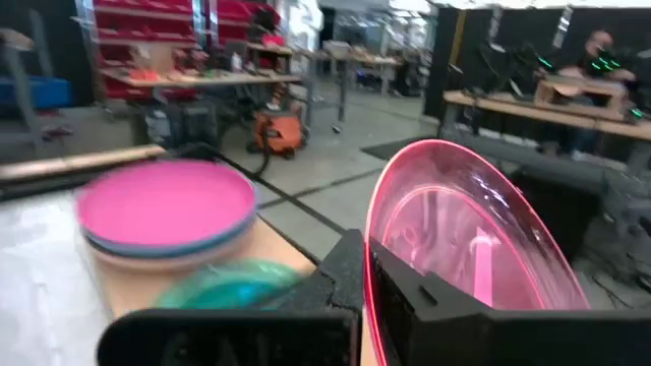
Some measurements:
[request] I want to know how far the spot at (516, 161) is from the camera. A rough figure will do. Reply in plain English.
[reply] The spot at (516, 161) has a depth from the camera of 221 cm.
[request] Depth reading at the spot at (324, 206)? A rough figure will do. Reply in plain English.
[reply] The scene depth at the spot at (324, 206) is 234 cm.
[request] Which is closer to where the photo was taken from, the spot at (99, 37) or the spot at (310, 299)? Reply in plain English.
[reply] When the spot at (99, 37) and the spot at (310, 299) are compared by distance to the camera, the closer is the spot at (310, 299).
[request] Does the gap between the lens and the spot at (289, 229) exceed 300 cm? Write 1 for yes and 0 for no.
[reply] 0
